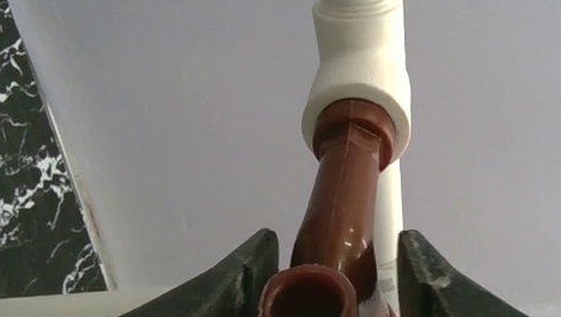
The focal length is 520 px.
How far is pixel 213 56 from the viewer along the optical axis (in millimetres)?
634

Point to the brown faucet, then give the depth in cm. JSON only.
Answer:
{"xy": [347, 183], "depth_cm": 14.3}

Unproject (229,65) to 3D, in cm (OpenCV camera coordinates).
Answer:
(-5.8, -11.0, 63.7)

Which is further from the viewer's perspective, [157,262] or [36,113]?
[157,262]

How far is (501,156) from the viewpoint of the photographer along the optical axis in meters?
0.62

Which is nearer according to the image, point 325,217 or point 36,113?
point 325,217

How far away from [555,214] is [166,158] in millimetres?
517

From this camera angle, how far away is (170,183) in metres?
0.71

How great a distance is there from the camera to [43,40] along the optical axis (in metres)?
0.64

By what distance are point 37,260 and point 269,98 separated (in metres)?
0.31

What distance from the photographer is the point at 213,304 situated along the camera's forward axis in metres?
0.09

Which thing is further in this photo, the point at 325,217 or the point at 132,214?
the point at 132,214

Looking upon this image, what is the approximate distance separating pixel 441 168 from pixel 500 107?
10.5 centimetres

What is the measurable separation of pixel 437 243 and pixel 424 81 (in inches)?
8.96

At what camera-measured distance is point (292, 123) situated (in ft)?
2.15

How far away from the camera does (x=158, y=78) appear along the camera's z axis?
0.65 m

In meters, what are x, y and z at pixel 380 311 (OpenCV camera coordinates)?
(0.027, 0.041, 0.135)

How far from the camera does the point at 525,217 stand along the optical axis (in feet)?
2.14
